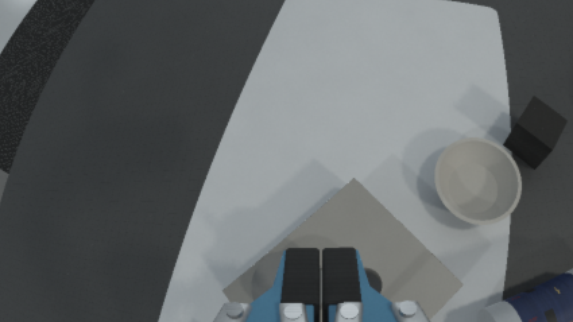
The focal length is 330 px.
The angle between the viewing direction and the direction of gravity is 30 deg.
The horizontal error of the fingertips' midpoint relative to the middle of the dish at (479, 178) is 5 inches.
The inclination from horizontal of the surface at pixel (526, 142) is 90 deg.
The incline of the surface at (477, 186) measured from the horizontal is 0 deg.
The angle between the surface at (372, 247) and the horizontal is 0 deg.
